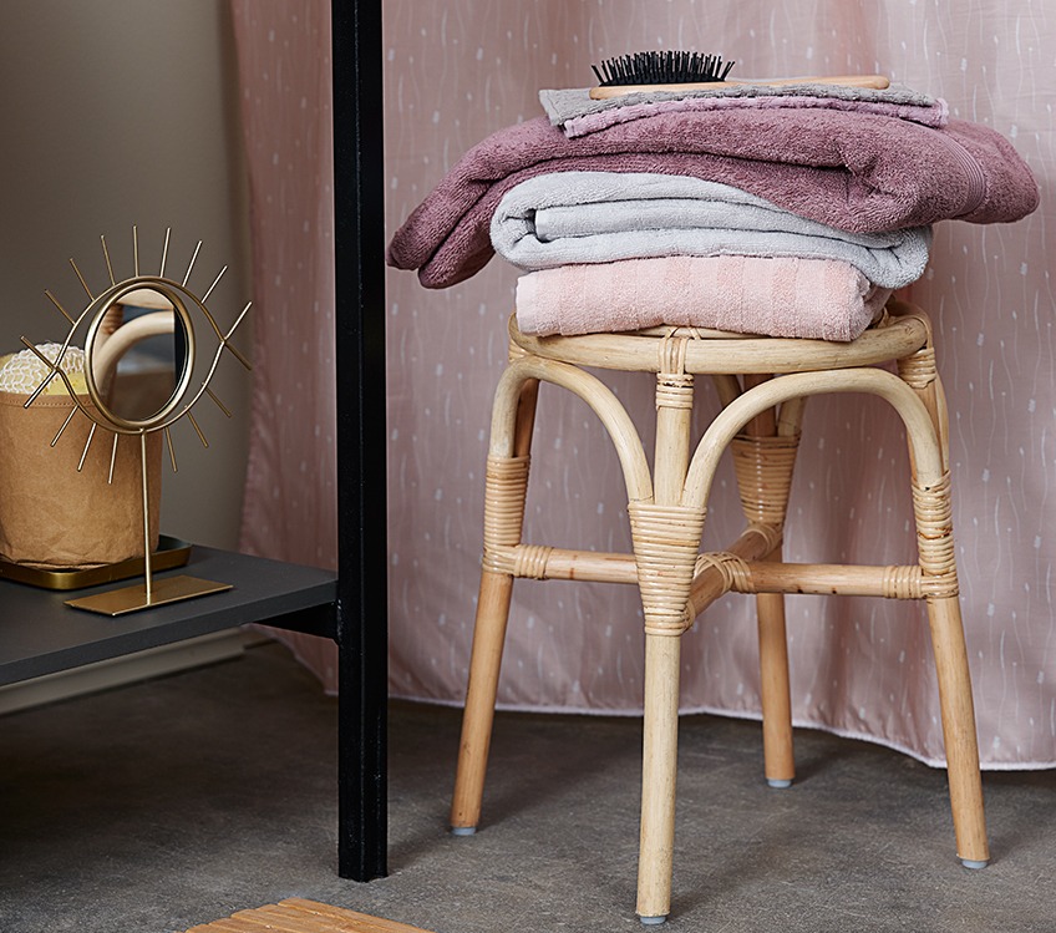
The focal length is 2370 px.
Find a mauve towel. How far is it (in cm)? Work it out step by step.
Pixel: (746, 160)
Opposite edges: (407, 219), (1020, 160)
Span in pixels = √((1020 - 407)² + (219 - 160)²) = 616 px
Actual span ≈ 44.8 cm
Distance = focal length × actual span / span in pixels = 2370 × 44.8 / 616 = 172.4 cm
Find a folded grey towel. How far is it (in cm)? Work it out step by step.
Pixel: (681, 224)
Opposite edges: (498, 209), (928, 247)
Span in pixels = √((928 - 498)² + (247 - 209)²) = 432 px
Actual span ≈ 31.8 cm
Distance = focal length × actual span / span in pixels = 2370 × 31.8 / 432 = 174.5 cm
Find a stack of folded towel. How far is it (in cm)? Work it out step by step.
Pixel: (712, 209)
Opposite edges: (394, 239), (1031, 179)
Span in pixels = √((1031 - 394)² + (239 - 179)²) = 640 px
Actual span ≈ 47.0 cm
Distance = focal length × actual span / span in pixels = 2370 × 47.0 / 640 = 174.0 cm
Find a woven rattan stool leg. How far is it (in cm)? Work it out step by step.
Pixel: (663, 624)
Opposite edges: (653, 923), (673, 340)
Span in pixels = √((673 - 653)² + (923 - 340)²) = 583 px
Actual span ≈ 43.0 cm
Distance = focal length × actual span / span in pixels = 2370 × 43.0 / 583 = 174.8 cm
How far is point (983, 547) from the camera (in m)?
2.049
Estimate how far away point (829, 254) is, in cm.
171.5
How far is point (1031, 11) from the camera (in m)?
1.972
